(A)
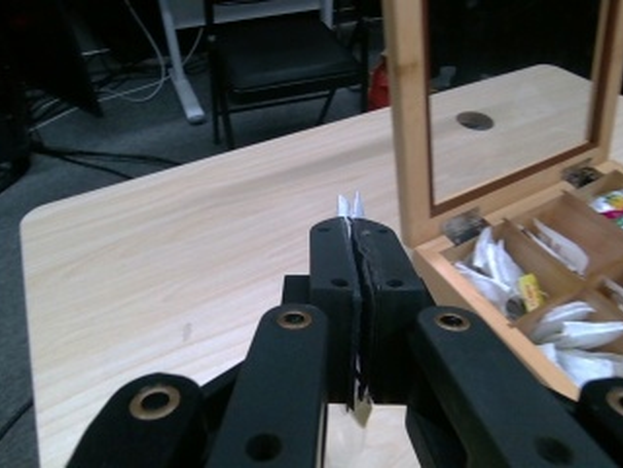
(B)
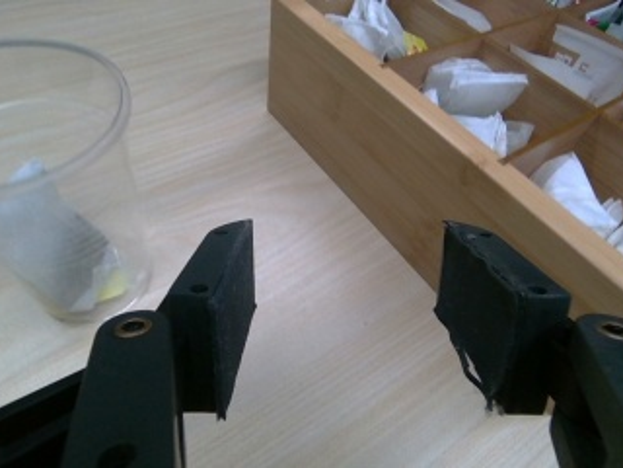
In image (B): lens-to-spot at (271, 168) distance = 24.9 centimeters
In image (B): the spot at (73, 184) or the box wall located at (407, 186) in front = the spot at (73, 184)
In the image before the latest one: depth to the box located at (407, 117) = 26.6 centimeters
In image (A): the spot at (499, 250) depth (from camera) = 29.8 centimeters
